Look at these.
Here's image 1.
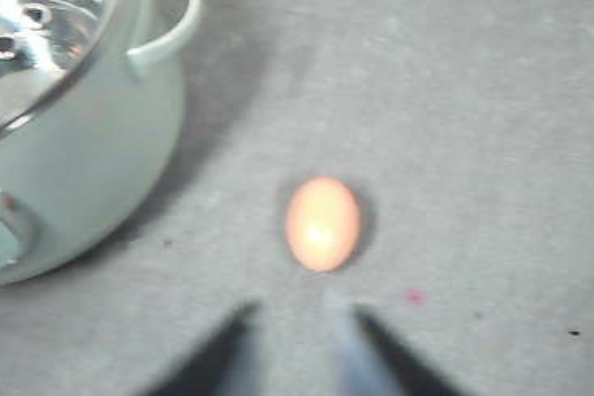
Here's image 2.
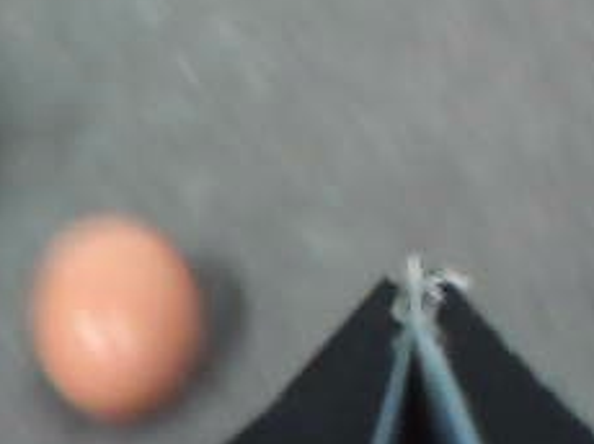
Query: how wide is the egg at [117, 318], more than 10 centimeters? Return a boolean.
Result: false
